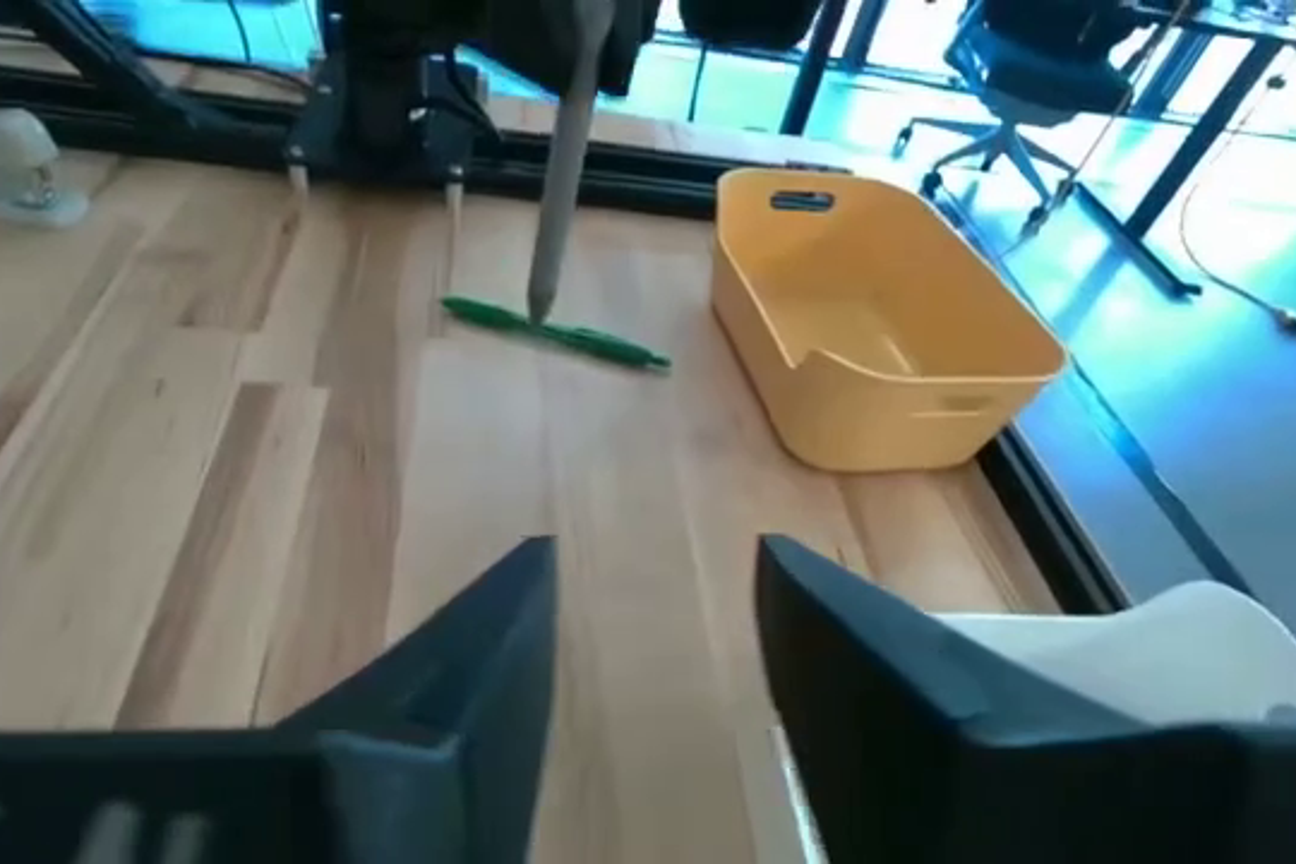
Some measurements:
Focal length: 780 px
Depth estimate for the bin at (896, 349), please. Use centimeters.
Approximately 50.5cm.
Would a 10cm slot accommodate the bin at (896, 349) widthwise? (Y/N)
N
